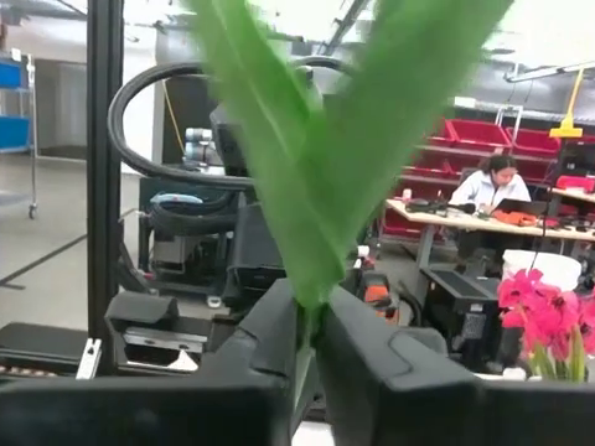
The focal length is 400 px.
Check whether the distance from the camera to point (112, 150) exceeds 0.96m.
no
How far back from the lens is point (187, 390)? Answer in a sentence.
Its depth is about 0.03m.
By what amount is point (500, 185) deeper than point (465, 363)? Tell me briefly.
Around 1.12m, I think.
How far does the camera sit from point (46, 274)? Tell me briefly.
Roughly 2.91m.
